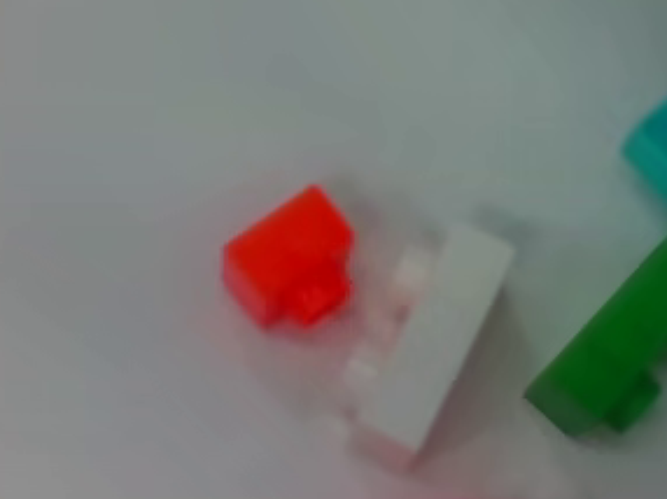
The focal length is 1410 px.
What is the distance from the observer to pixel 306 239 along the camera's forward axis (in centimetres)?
19.2

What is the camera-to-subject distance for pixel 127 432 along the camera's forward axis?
0.642 feet

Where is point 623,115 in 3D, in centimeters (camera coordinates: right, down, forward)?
(4.5, -2.1, 21.4)

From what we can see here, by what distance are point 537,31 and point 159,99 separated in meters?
0.059

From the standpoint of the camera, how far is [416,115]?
0.696 feet

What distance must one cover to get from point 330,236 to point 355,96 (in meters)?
0.029

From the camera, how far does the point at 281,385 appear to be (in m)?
0.198

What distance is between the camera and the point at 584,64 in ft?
0.709

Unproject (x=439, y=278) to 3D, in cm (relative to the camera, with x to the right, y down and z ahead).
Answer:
(1.5, 0.4, 19.4)

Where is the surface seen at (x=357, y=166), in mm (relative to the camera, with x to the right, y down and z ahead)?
(4, -12, 209)

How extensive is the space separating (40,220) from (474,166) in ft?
0.206

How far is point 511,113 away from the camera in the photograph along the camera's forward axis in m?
0.213

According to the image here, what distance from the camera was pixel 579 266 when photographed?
20.6 centimetres

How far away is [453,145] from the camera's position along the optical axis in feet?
0.691

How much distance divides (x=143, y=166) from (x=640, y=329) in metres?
0.075

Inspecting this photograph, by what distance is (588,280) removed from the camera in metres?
0.205

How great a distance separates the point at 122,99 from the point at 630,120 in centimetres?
7.6

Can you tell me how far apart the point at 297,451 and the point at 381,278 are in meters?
0.027
